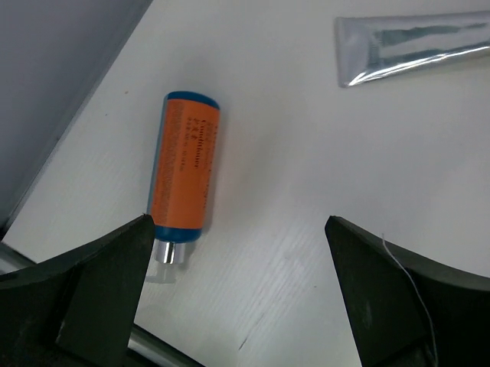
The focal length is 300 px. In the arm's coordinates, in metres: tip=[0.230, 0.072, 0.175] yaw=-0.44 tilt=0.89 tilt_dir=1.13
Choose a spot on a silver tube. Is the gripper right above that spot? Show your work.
Silver tube: at (387, 46)
Going straight down, the gripper lands at: (244, 207)
Error right in the image ≈ 0.148 m
Error up in the image ≈ 0.171 m
Image right, in the arm's axes = (cos(yaw), sin(yaw)) = (cos(-0.44), sin(-0.44)) = (0.905, -0.426)
Image up, in the arm's axes = (-sin(yaw), cos(yaw)) = (0.426, 0.905)
Move = error right × image right + error up × image up = 0.148 × (0.905, -0.426) + 0.171 × (0.426, 0.905) = (0.207, 0.092) m
Goal = tip + move = (0.230, 0.072) + (0.207, 0.092) = (0.437, 0.164) m
Distance to move = √(0.207² + 0.092²) = 0.227 m
Lined up (within 0.02 m)? 0.227 ≥ 0.02, so no
